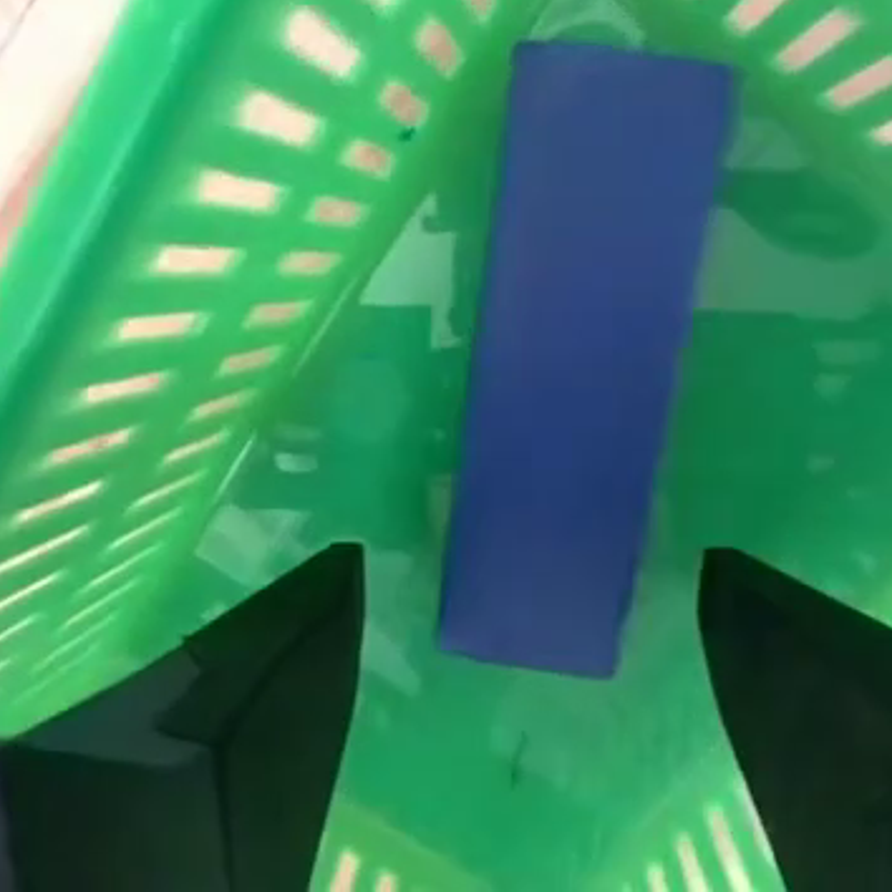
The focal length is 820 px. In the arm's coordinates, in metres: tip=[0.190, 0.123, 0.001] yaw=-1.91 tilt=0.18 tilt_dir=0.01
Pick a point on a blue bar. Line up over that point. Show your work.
Blue bar: at (621, 114)
Going straight down, the gripper lands at: (532, 572)
Error right in the image ≈ 0.009 m
Error up in the image ≈ 0.061 m
Image right, in the arm's axes = (cos(yaw), sin(yaw)) = (cos(-1.91), sin(-1.91)) = (-0.333, -0.943)
Image up, in the arm's axes = (-sin(yaw), cos(yaw)) = (0.943, -0.333)
Move = error right × image right + error up × image up = 0.009 × (-0.333, -0.943) + 0.061 × (0.943, -0.333) = (0.055, -0.029) m
Target = tip + move = (0.190, 0.123) + (0.055, -0.029) = (0.245, 0.094) m
Distance to move = √(0.055² + (-0.029)²) = 0.062 m
Lined up already (within 0.02 m)? 0.062 ≥ 0.02, so no
